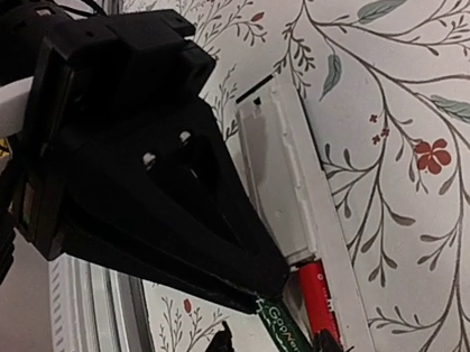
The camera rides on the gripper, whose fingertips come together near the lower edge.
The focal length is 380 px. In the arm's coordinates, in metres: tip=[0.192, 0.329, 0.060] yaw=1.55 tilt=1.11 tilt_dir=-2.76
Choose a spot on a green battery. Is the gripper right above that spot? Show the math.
Green battery: at (291, 341)
Spot straight below the gripper: (348, 341)
Error right in the picture ≈ -0.013 m
Error up in the picture ≈ 0.002 m
Picture right, in the arm's axes = (cos(yaw), sin(yaw)) = (cos(1.55), sin(1.55)) = (0.021, 1.000)
Picture up, in the arm's axes = (-sin(yaw), cos(yaw)) = (-1.000, 0.021)
Move = error right · picture right + error up · picture up = -0.013 · (0.021, 1.000) + 0.002 · (-1.000, 0.021) = (-0.002, -0.013) m
Target = tip + move = (0.192, 0.329) + (-0.002, -0.013) = (0.190, 0.316) m
Length of the move = √((-0.002)² + (-0.013)²) = 0.013 m
Lined up (within 0.02 m)? 0.013 < 0.02, so yes
